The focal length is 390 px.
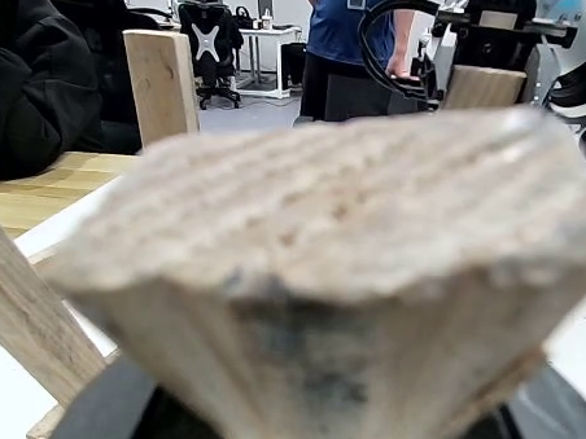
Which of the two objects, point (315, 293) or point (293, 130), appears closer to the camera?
point (315, 293)

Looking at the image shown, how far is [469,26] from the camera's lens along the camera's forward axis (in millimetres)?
239

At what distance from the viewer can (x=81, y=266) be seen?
0.04m

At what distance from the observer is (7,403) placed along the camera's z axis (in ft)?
0.92

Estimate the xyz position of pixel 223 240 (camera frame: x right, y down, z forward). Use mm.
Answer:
(-8, 2, 45)

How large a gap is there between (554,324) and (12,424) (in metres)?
0.34

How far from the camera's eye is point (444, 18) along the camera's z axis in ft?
0.81

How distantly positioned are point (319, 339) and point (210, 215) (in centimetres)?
2.0

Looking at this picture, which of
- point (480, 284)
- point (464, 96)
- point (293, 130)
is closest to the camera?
point (480, 284)

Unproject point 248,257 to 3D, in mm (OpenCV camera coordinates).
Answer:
(-5, 4, 43)

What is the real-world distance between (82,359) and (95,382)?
0.14 m

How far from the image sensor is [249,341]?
0.151ft

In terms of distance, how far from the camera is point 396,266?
0.04m

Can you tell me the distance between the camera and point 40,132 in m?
0.67

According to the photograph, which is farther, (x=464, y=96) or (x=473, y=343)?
(x=464, y=96)

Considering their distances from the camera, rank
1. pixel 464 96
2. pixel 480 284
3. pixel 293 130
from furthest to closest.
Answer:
1. pixel 464 96
2. pixel 293 130
3. pixel 480 284

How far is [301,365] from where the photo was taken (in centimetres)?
4.7

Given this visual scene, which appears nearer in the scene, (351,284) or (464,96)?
(351,284)

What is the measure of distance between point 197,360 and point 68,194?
0.60m

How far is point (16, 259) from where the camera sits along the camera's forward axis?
158 mm

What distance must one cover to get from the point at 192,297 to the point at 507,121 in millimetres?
48

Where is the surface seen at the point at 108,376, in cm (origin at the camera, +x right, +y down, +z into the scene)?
(-2.9, 2.5, 6.3)

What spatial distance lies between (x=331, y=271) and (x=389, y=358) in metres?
0.01
